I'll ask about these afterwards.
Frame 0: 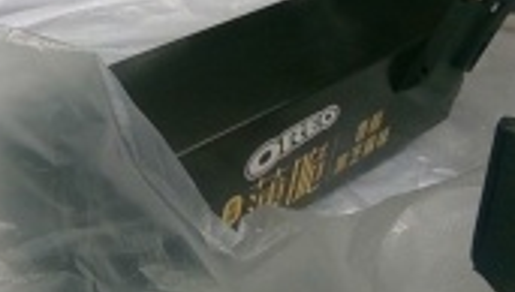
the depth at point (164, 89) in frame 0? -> 19.1 centimeters
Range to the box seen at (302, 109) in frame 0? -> 20.3 centimeters
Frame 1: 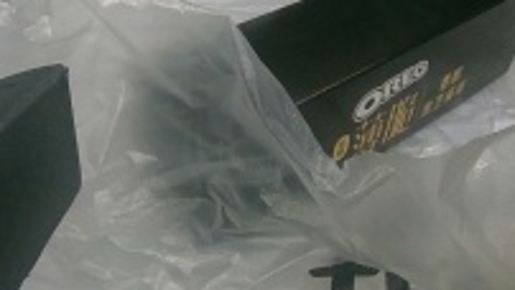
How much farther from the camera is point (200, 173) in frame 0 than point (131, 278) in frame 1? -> 3.4 centimeters
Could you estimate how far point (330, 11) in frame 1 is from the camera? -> 21.0 centimeters
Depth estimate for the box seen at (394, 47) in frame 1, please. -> 19.6 centimeters
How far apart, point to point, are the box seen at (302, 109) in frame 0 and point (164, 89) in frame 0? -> 4.3 centimeters
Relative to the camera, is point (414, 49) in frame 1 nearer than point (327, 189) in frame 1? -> no
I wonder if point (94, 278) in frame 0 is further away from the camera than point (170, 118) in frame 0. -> no
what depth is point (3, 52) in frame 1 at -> 12.9 centimeters
